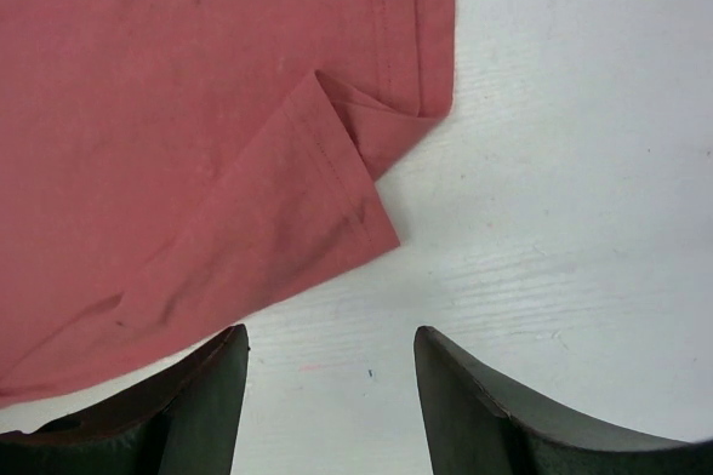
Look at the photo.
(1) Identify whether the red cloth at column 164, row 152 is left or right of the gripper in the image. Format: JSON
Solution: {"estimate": "left"}
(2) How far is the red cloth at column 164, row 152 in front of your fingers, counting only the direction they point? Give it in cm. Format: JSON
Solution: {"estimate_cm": 13.0}
